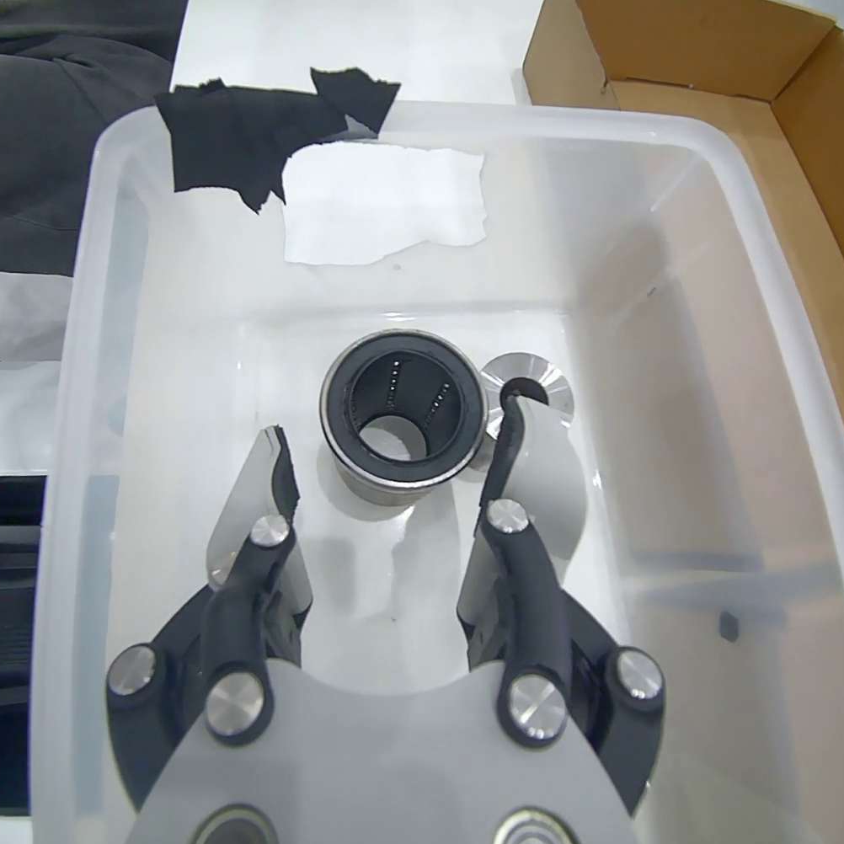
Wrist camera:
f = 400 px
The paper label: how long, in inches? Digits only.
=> 2.8
